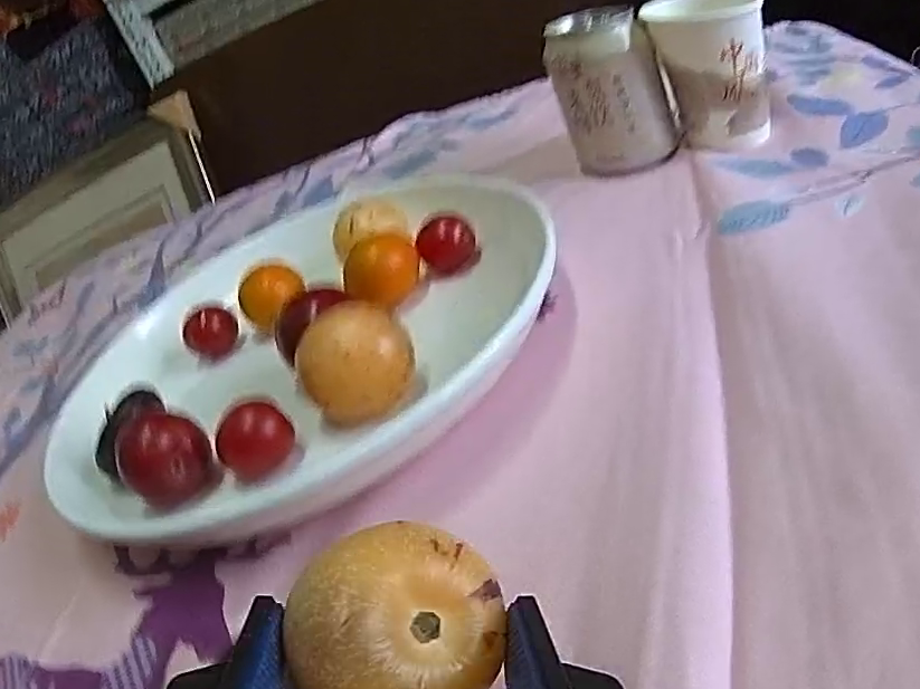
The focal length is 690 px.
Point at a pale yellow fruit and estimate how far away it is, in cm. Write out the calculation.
Location: (394, 647)
Edge pixels: (293, 672), (499, 590)
Span in the image = √((499 − 293)² + (672 − 590)²) = 222 px
True span ≈ 3.9 cm
Distance = focal length × true span / span in the image = 690 × 3.9 / 222 = 12.1 cm
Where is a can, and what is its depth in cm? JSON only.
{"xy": [605, 93], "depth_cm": 32.9}
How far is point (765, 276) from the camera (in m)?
0.234
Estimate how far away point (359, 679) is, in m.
0.110
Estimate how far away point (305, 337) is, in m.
0.254
